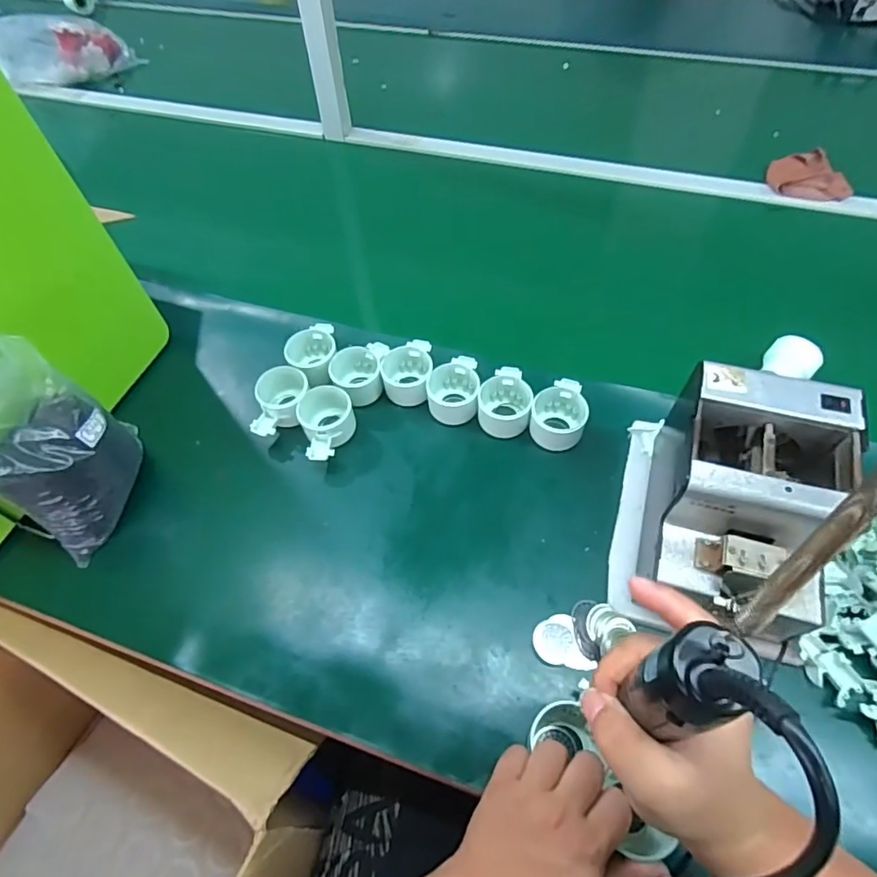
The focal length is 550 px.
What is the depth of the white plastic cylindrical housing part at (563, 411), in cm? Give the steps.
Edges: (559, 379), (559, 452)
Real size: about 8.2 cm
Size in pixels = 452 - 379 = 73 px
Depth = focal length * real size / size in pixels = 550 * 8.2 / 73 = 61.8 cm
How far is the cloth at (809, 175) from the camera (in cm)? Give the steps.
Edges: (765, 181), (848, 181)
Real size: about 13.4 cm
Size in pixels = 848 - 765 = 83 px
Depth = focal length * real size / size in pixels = 550 * 13.4 / 83 = 88.8 cm
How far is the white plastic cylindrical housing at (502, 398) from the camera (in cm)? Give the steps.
Edges: (505, 366), (505, 439)
Real size: about 8.4 cm
Size in pixels = 439 - 366 = 73 px
Depth = focal length * real size / size in pixels = 550 * 8.4 / 73 = 63.3 cm
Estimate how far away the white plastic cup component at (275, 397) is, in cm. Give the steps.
Edges: (274, 366), (274, 435)
Real size: about 8.0 cm
Size in pixels = 435 - 366 = 69 px
Depth = focal length * real size / size in pixels = 550 * 8.0 / 69 = 63.8 cm
